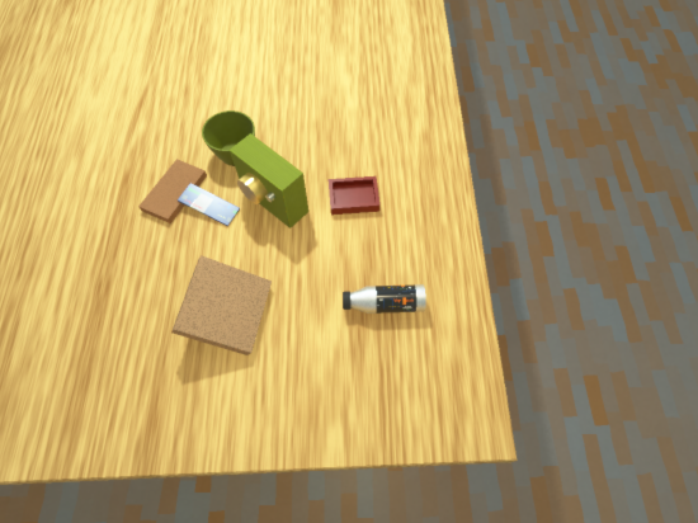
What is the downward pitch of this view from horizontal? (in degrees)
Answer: 63
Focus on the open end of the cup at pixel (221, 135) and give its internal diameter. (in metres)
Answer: 0.092
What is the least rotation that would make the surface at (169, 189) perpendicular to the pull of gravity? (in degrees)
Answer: 0
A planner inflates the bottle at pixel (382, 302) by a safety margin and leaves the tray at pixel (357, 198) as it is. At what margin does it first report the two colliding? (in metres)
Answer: 0.164
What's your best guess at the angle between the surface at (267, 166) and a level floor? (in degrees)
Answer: 0
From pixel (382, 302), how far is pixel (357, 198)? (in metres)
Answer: 0.234
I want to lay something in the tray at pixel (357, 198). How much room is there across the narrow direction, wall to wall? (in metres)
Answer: 0.052
